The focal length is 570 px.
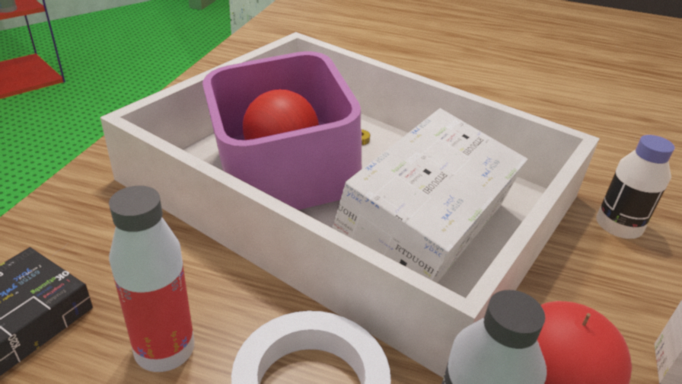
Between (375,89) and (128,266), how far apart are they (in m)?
0.43

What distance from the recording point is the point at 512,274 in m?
0.45

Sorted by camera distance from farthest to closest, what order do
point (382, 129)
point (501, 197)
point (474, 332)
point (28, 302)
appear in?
point (382, 129) → point (501, 197) → point (28, 302) → point (474, 332)

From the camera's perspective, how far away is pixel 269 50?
70.4 centimetres

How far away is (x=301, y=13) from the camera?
1020 millimetres

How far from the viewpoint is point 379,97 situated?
0.71 m

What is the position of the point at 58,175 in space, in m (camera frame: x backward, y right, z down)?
(-0.599, -0.298, -0.017)

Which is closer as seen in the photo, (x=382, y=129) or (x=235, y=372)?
(x=235, y=372)

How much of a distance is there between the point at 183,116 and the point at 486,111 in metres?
0.34

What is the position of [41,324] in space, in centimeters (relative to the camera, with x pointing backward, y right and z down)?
(-42.1, -22.2, 9.9)

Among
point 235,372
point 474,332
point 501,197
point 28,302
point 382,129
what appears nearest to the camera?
point 474,332

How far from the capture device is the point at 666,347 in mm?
440

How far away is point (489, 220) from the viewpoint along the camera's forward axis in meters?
0.58

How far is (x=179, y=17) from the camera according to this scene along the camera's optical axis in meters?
2.72

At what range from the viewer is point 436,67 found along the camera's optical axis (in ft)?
2.86

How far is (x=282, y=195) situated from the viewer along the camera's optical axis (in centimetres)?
54.1

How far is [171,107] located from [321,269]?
272 mm

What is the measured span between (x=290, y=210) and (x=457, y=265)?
0.17 meters

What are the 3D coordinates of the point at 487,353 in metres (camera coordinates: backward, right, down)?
(-0.308, 0.080, 0.087)

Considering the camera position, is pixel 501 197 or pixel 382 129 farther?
pixel 382 129

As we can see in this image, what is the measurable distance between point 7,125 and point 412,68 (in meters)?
1.58

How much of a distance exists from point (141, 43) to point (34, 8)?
53.8cm
